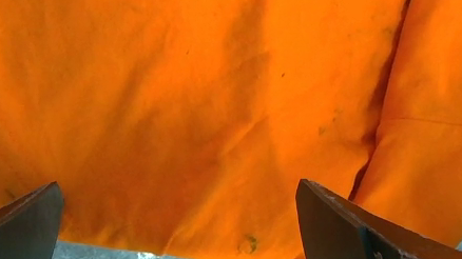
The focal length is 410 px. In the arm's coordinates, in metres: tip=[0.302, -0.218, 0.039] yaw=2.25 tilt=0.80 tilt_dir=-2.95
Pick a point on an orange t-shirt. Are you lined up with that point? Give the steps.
Orange t-shirt: at (170, 53)
Where the gripper would land, going straight down: (152, 177)
Gap right in the picture ≈ 0.010 m
Gap up in the picture ≈ 0.050 m
Picture right, in the arm's axes = (cos(yaw), sin(yaw)) = (cos(2.25), sin(2.25)) = (-0.628, 0.778)
Picture up, in the arm's axes = (-sin(yaw), cos(yaw)) = (-0.778, -0.628)
Move = gap right × picture right + gap up × picture up = 0.010 × (-0.628, 0.778) + 0.050 × (-0.778, -0.628) = (-0.045, -0.024) m
Target = tip + move = (0.302, -0.218) + (-0.045, -0.024) = (0.257, -0.242) m
Distance to move = √((-0.045)² + (-0.024)²) = 0.051 m
Lined up (within 0.02 m)? 0.051 ≥ 0.02, so no
